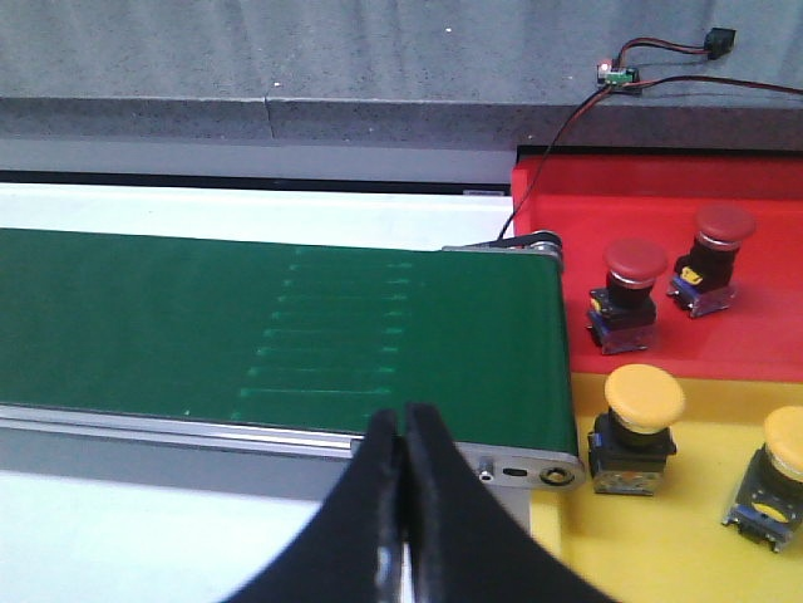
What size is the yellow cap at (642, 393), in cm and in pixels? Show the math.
Real size ~ 3.7 cm
Edges: (622, 366), (667, 426)
Size in the image = sqrt((667 - 622)**2 + (426 - 366)**2) = 75 px
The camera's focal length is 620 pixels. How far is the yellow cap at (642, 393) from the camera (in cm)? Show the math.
Depth = focal length * real size / size in the image = 620 * 3.7 / 75 = 30.6 cm
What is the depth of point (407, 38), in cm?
63.5
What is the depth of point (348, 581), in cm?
6.4
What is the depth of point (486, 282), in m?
0.39
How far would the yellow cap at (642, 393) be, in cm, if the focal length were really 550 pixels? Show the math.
Depth = focal length * real size / size in the image = 550 * 3.7 / 75 = 27.1 cm
